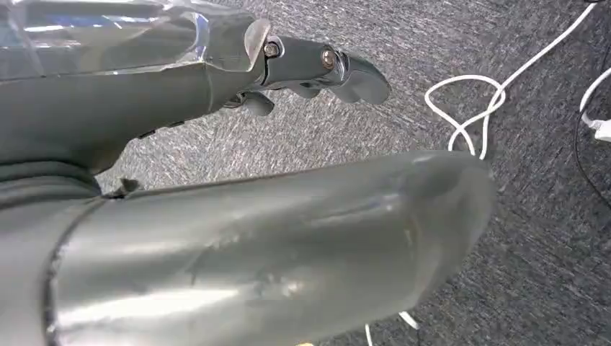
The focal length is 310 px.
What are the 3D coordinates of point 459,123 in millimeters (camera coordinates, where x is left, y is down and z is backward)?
(-300, -103, -622)

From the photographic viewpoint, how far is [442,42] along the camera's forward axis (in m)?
0.633

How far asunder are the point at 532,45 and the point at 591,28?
8.3 cm

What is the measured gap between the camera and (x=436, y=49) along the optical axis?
2.096 feet

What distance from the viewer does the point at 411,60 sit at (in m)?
0.661

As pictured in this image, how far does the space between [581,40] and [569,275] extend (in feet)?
1.375

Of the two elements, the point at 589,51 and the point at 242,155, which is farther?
the point at 242,155

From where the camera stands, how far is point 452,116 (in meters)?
0.628

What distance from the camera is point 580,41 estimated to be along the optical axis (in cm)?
53.7

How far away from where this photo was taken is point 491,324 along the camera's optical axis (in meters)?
0.606

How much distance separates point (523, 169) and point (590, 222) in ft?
0.450

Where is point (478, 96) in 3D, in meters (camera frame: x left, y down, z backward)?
(-0.331, -0.154, -0.606)

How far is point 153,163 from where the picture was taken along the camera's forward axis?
1010 millimetres

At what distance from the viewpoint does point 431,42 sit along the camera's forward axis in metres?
0.642

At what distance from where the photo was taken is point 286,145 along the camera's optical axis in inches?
31.30

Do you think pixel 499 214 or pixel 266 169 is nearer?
pixel 499 214

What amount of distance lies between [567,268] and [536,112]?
11.40 inches

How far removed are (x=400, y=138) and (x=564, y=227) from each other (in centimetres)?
34.0

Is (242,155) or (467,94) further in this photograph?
(242,155)

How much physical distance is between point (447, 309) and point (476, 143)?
0.346 metres

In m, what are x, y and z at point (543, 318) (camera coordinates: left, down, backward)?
(-0.435, 0.269, -0.570)
